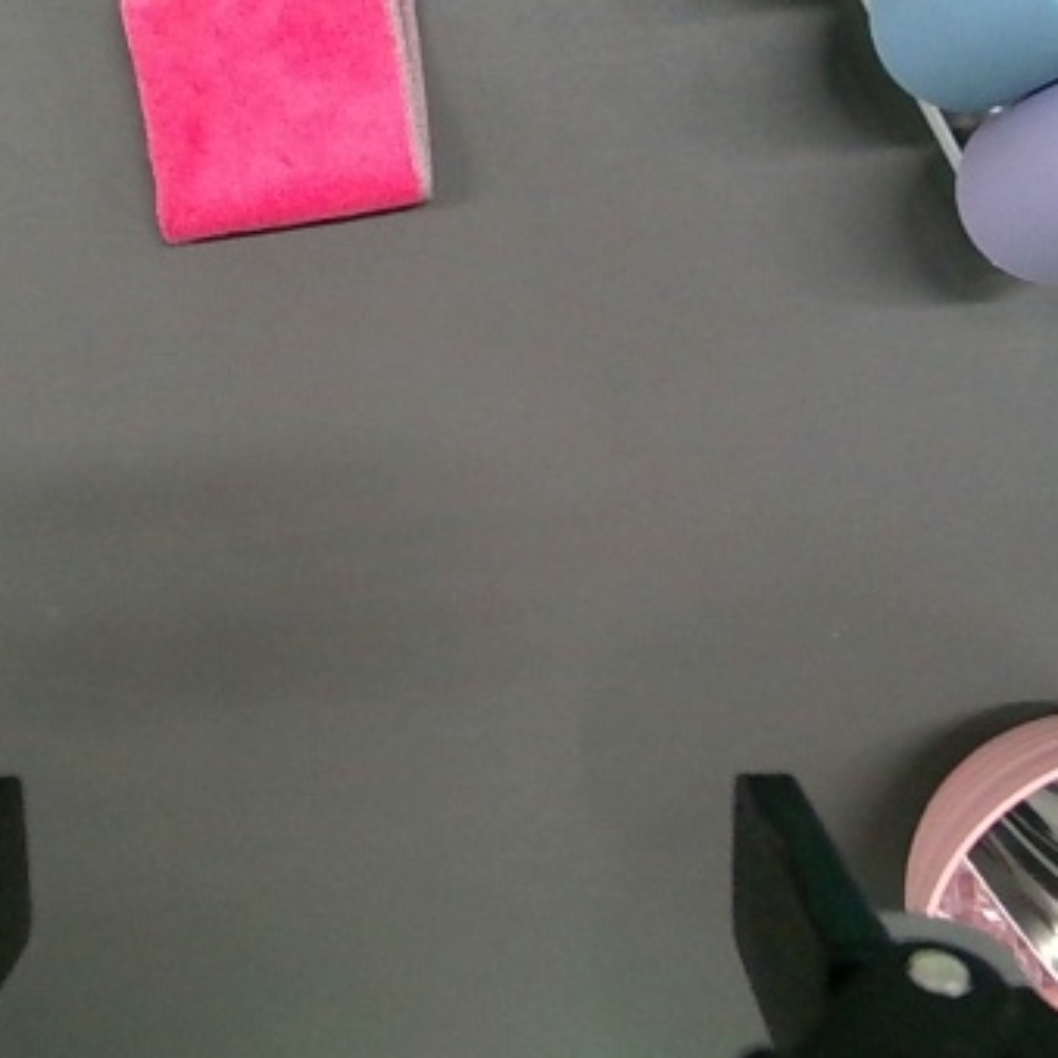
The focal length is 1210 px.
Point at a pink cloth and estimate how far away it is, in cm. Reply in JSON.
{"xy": [273, 45], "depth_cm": 52.1}
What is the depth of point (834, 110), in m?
0.539
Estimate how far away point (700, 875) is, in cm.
61.7
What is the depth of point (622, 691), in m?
0.599
